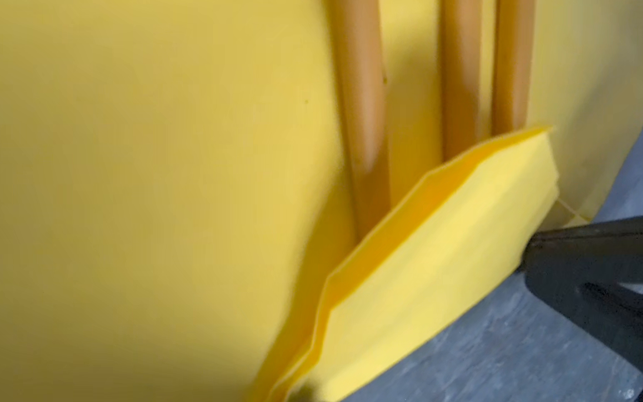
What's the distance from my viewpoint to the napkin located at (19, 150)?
I'd say 5.3cm.
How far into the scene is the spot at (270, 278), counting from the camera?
Looks like 8.2cm.
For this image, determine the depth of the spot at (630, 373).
Depth: 24.8cm.
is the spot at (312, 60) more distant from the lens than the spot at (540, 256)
No.
